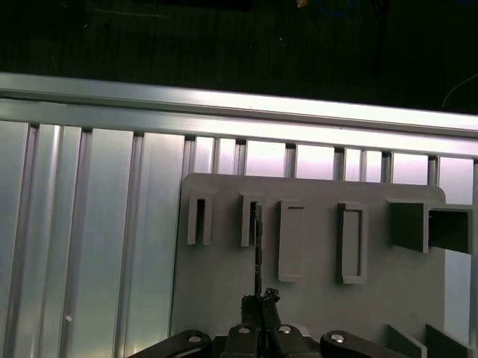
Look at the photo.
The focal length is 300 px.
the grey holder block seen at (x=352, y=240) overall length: 2 inches
